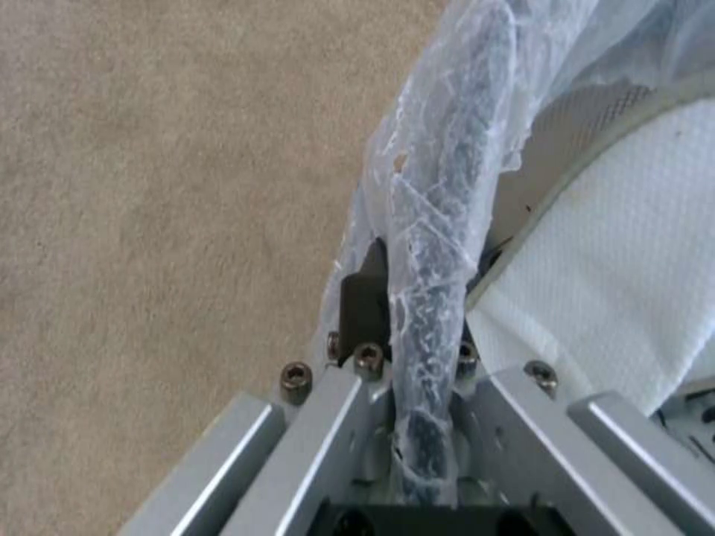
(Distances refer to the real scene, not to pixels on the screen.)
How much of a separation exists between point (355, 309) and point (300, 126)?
39.4 cm

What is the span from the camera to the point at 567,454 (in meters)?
0.069

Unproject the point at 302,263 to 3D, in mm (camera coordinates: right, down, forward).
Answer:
(-66, -6, 445)

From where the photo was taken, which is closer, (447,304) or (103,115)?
(447,304)

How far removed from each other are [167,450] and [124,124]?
0.908ft

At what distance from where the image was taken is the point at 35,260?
13.94 inches

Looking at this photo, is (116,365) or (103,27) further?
(103,27)

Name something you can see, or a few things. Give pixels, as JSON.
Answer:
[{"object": "white slipper", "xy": [619, 283]}]

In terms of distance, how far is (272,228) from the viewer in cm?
44.4

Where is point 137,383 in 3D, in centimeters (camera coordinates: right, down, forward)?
(-21.8, 8.6, 35.8)

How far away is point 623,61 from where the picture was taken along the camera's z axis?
0.159 meters

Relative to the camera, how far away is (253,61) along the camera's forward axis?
18.93 inches

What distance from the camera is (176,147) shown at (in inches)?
16.91

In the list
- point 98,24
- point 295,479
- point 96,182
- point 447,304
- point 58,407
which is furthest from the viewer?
point 98,24

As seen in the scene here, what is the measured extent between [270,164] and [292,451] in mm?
418

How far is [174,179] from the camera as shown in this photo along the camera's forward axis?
417 mm

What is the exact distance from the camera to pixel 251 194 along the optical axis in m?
0.445

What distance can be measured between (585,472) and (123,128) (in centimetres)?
48.7
